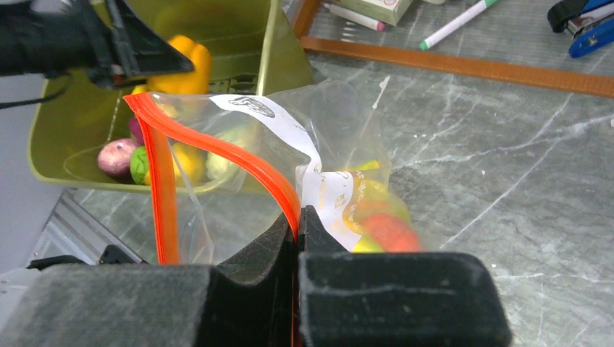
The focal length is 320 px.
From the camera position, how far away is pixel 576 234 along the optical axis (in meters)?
0.33

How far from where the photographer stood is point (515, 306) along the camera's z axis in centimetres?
33.7

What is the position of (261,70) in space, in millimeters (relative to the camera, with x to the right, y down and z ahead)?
(-51, -102, 315)

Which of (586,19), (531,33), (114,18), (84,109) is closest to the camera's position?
(114,18)

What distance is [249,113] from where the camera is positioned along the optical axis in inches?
6.71

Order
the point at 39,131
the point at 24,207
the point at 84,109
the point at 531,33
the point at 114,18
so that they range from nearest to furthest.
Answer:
the point at 114,18 < the point at 531,33 < the point at 39,131 < the point at 84,109 < the point at 24,207

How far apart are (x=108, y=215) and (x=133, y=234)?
0.265ft

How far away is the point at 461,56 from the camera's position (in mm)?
416

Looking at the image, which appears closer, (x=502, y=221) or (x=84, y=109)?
(x=502, y=221)

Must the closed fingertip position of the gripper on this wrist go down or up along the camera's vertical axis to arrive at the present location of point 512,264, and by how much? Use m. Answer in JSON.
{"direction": "down", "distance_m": 0.084}

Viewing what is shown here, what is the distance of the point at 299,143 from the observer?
176 mm

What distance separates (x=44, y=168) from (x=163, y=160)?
0.40 meters

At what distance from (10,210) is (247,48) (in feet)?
1.79

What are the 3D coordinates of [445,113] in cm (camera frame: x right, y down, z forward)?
(17.4, -7.7, 40.9)

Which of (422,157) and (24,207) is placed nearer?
(422,157)

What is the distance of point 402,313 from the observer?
29 mm

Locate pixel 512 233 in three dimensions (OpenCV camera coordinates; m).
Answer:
(0.227, 0.070, 0.353)

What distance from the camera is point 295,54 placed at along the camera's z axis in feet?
1.29

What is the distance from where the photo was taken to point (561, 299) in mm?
324

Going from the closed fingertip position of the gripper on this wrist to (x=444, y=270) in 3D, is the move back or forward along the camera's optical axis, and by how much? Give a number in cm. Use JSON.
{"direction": "back", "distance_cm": 11.7}

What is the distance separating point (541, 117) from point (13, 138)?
821mm

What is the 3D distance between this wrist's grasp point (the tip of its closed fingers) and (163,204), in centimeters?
7.9

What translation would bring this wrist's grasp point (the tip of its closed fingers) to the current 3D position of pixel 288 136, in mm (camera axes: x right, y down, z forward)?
(-8, -38, 24)

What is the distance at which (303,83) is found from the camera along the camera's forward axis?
43.2 cm

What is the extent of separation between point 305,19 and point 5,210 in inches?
25.58

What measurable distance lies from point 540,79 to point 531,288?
235 millimetres
